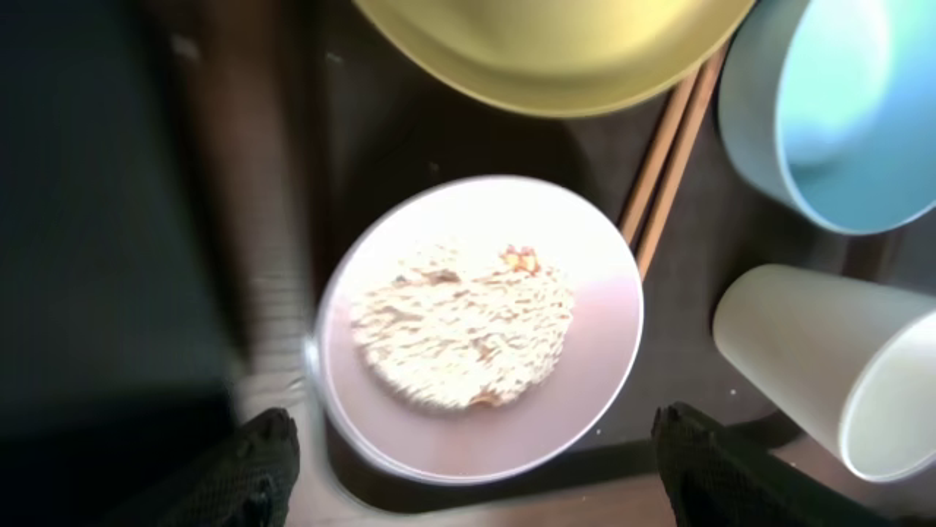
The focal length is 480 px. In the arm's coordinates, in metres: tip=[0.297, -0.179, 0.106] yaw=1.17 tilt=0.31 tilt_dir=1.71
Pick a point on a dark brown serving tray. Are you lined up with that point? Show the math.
Dark brown serving tray: pixel (411, 138)
Going straight down, the gripper lands at: (400, 274)
Error right in the picture ≈ 0.008 m
Error up in the picture ≈ 0.053 m
Picture right, in the arm's axes = (cos(yaw), sin(yaw)) = (cos(1.17), sin(1.17)) = (0.390, 0.921)
Picture up, in the arm's axes = (-sin(yaw), cos(yaw)) = (-0.921, 0.390)
Move = error right × picture right + error up × picture up = 0.008 × (0.390, 0.921) + 0.053 × (-0.921, 0.390) = (-0.046, 0.028) m
New position = tip + move = (0.297, -0.179) + (-0.046, 0.028) = (0.251, -0.151) m
Distance to move = √((-0.046)² + 0.028²) = 0.054 m
Lined up (within 0.02 m)? 0.054 ≥ 0.02, so no
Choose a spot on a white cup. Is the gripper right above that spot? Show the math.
White cup: pixel (824, 335)
Going straight down, the gripper lands at: (400, 274)
Error right in the picture ≈ 0.161 m
Error up in the picture ≈ -0.020 m
Picture right, in the arm's axes = (cos(yaw), sin(yaw)) = (cos(1.17), sin(1.17)) = (0.390, 0.921)
Picture up, in the arm's axes = (-sin(yaw), cos(yaw)) = (-0.921, 0.390)
Move = error right × picture right + error up × picture up = 0.161 × (0.390, 0.921) + (-0.020) × (-0.921, 0.390) = (0.081, 0.140) m
New position = tip + move = (0.297, -0.179) + (0.081, 0.140) = (0.378, -0.039) m
Distance to move = √(0.081² + 0.140²) = 0.162 m
Lined up (within 0.02 m)? 0.162 ≥ 0.02, so no
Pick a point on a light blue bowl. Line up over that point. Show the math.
Light blue bowl: pixel (827, 95)
Going straight down, the gripper lands at: (400, 274)
Error right in the picture ≈ 0.207 m
Error up in the picture ≈ 0.073 m
Picture right, in the arm's axes = (cos(yaw), sin(yaw)) = (cos(1.17), sin(1.17)) = (0.390, 0.921)
Picture up, in the arm's axes = (-sin(yaw), cos(yaw)) = (-0.921, 0.390)
Move = error right × picture right + error up × picture up = 0.207 × (0.390, 0.921) + 0.073 × (-0.921, 0.390) = (0.013, 0.219) m
New position = tip + move = (0.297, -0.179) + (0.013, 0.219) = (0.310, 0.040) m
Distance to move = √(0.013² + 0.219²) = 0.219 m
Lined up already (within 0.02 m)? 0.219 ≥ 0.02, so no
